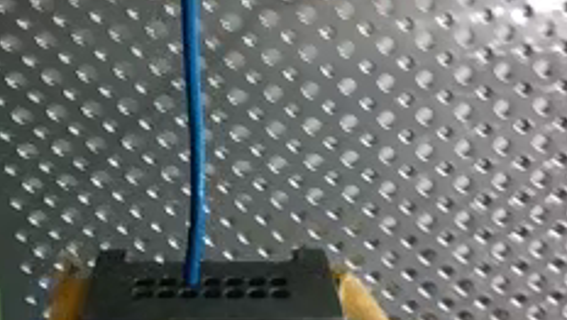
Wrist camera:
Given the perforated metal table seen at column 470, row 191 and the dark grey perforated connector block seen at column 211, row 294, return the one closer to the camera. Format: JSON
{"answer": "dark grey perforated connector block"}
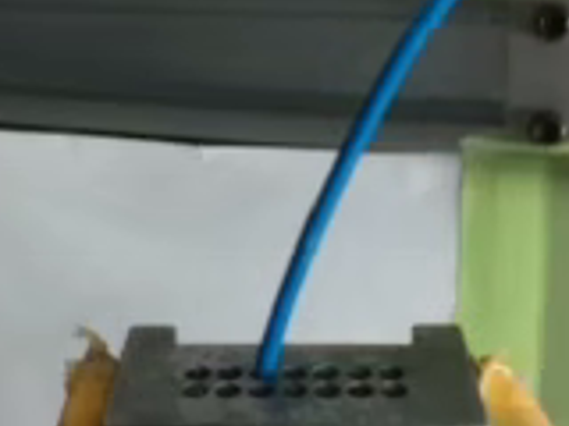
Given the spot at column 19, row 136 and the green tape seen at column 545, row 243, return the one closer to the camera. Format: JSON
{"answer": "green tape seen at column 545, row 243"}
